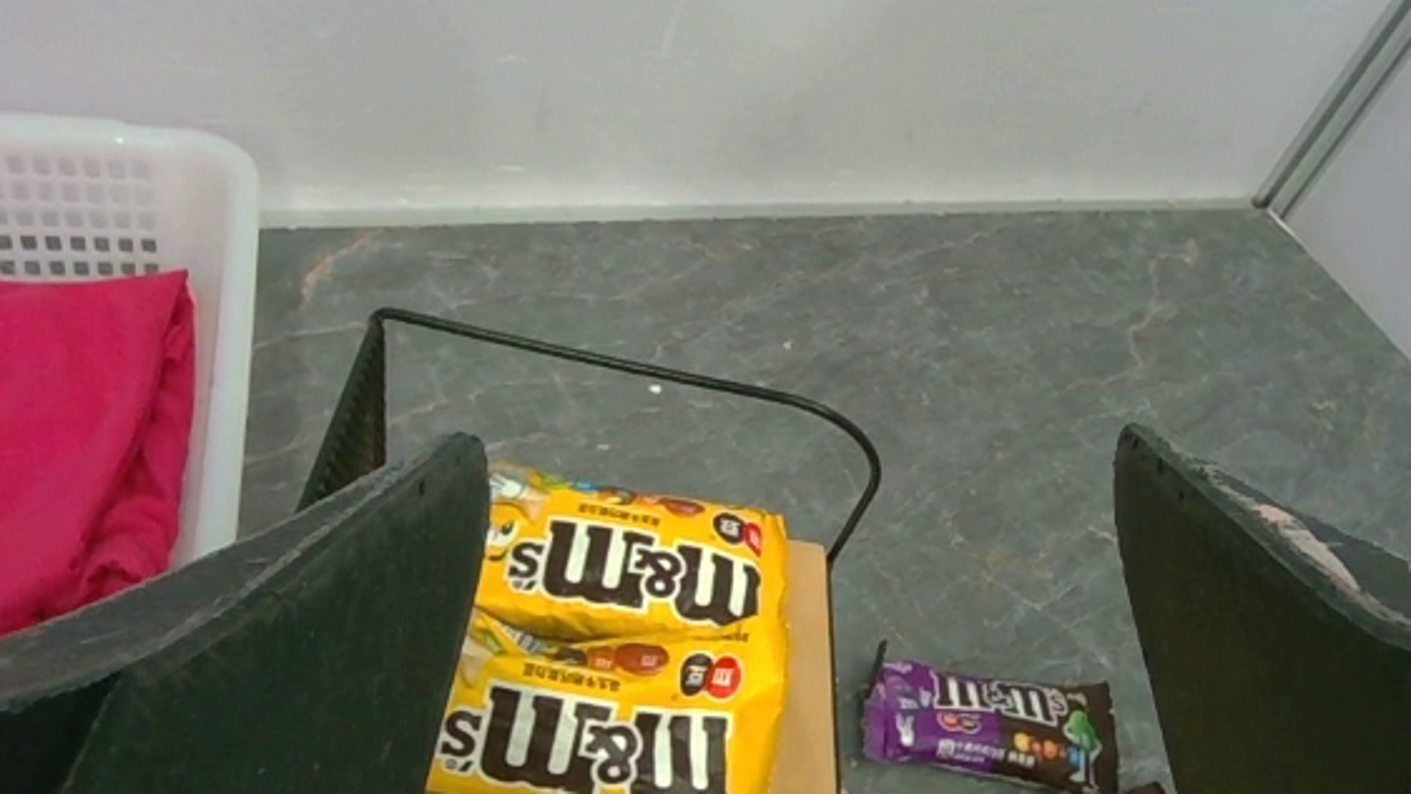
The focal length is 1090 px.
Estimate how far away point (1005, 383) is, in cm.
73.0
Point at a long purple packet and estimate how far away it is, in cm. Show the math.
Location: (975, 724)
Edge pixels: (986, 774), (1003, 680)
Span in pixels = sqrt((1003 - 986)^2 + (774 - 680)^2) = 96 px
Physical span: about 4.5 cm
Depth = focal length * physical span / span in pixels = 1090 * 4.5 / 96 = 51.1 cm
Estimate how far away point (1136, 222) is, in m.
0.923
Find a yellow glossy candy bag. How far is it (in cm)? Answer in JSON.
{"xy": [618, 729], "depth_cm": 29.0}
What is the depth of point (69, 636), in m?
0.081
